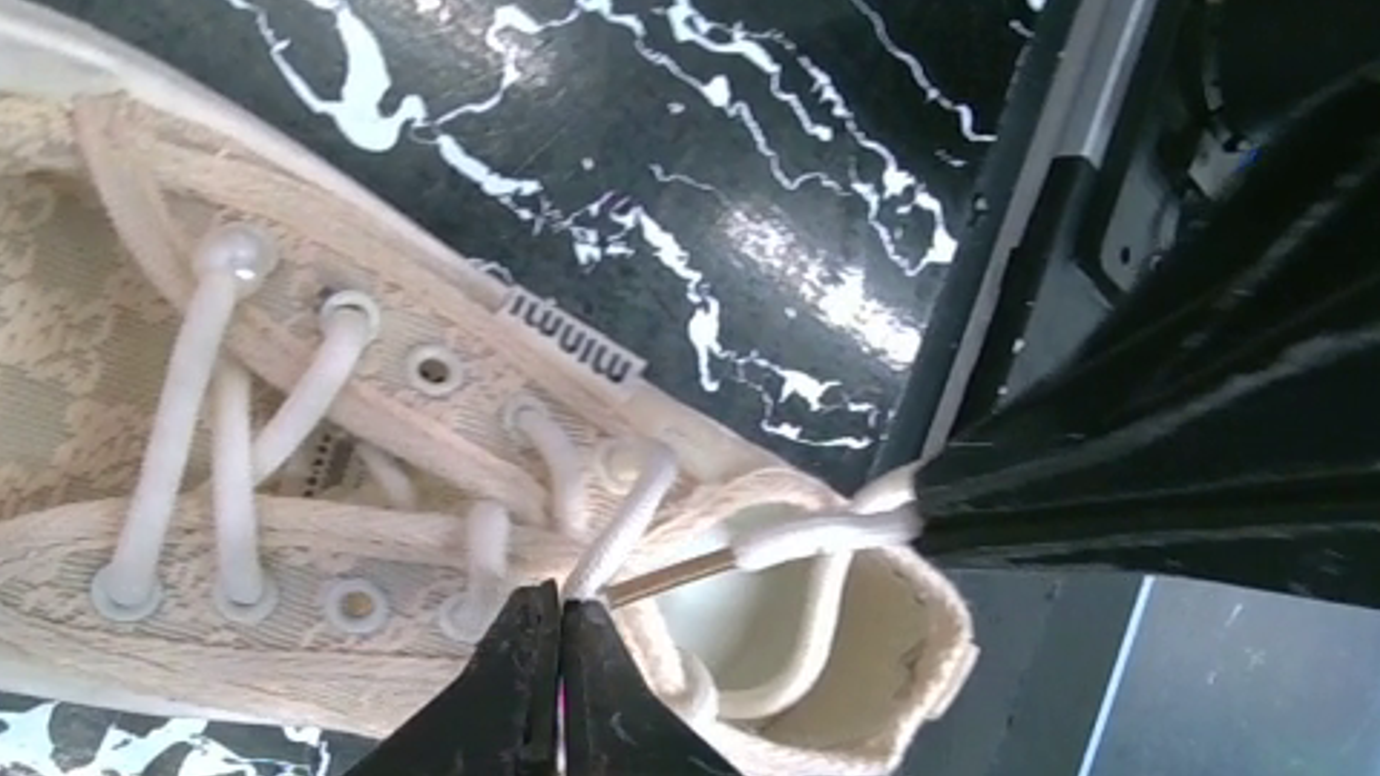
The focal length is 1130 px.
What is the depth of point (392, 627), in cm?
16.1
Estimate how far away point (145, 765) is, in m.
0.209
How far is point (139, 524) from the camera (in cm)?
14.3
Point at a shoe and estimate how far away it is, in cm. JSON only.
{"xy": [70, 395], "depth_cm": 16.0}
